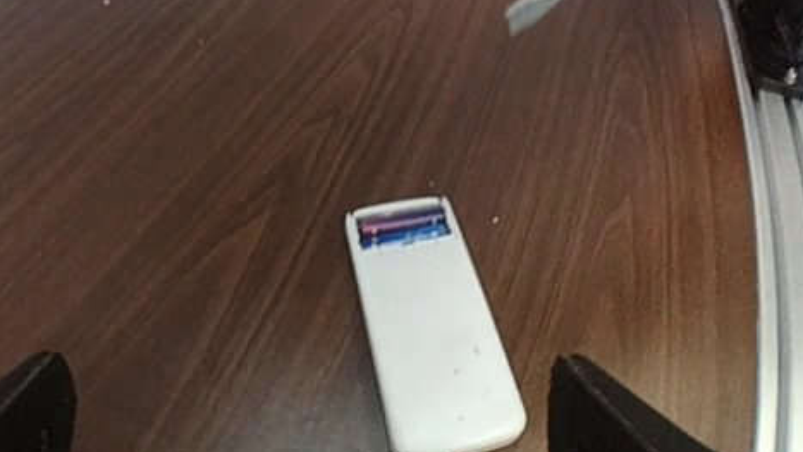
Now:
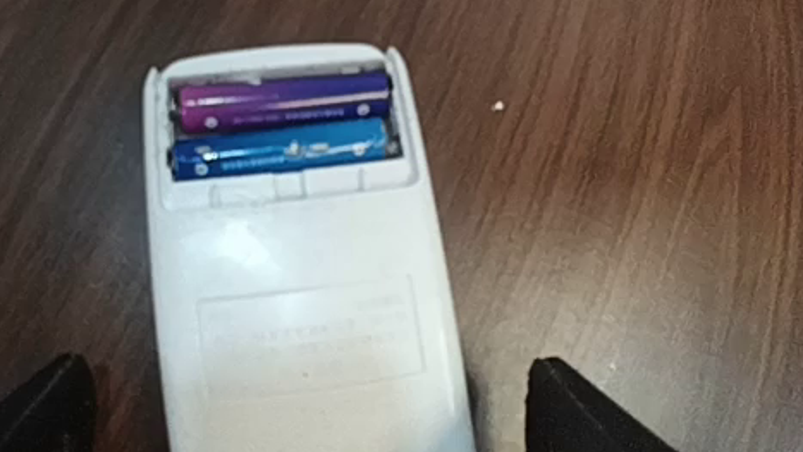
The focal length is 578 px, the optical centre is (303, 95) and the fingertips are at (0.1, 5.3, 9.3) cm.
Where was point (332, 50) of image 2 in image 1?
[419, 201]
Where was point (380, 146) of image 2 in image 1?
[442, 232]
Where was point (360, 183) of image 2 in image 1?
[435, 242]
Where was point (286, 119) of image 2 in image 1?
[404, 227]
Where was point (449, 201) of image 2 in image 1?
[476, 257]
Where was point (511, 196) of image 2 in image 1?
[504, 254]
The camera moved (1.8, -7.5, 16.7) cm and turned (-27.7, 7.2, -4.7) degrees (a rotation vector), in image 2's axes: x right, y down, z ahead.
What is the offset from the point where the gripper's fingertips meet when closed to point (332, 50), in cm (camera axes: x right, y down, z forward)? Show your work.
In image 1: (419, 201)
Lens distortion: small
Without the rotation = (419, 201) rotated by (27.7, -7.2, 4.7) degrees = (348, -78)
Shift in y = -78 - 50 = -128 px
Pixels from centre = -78 - 95 = -173 px
Depth = (focal length * move down - pixels from centre * move ahead) / shift = (578 * (-7.5) - (-173) * 16.7) / (-128) = (-4335 - (-2889.1)) / (-128) = -1445.9 / (-128) = 11.3 cm
Right of the camera = (x - centre x) * depth / focal length = (332 - 303) * 11.3 / 578 = 0.6 cm
Down from the camera = (y - centre y) * depth / focal length = (50 - 95) * 11.3 / 578 = -0.9 cm
Offset = (right, down, depth) - fingertips = (0.6, -0.9, 11.3) - (0.1, 5.3, 9.3) = (0.5, -6.2, 2.0) cm
Between the fingers? no
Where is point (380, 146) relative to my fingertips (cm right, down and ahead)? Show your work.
In image 1: (442, 232)
Lens distortion: small
Without the rotation = (442, 232) rotated by (27.7, -7.2, 4.7) degrees = (366, -45)
Shift in y = -45 - 146 = -191 px
Pixels from centre = -45 - 95 = -140 px
Depth = (focal length * move down - pixels from centre * move ahead) / shift = (578 * (-7.5) - (-140) * 16.7) / (-191) = (-4335 - (-2338)) / (-191) = -1997 / (-191) = 10.5 cm
Right of the camera = (x - centre x) * depth / focal length = (380 - 303) * 10.5 / 578 = 1.4 cm
Down from the camera = (y - centre y) * depth / focal length = (146 - 95) * 10.5 / 578 = 0.9 cm
Offset = (right, down, depth) - fingertips = (1.4, 0.9, 10.5) - (0.1, 5.3, 9.3) = (1.3, -4.4, 1.2) cm
Between the fingers? no
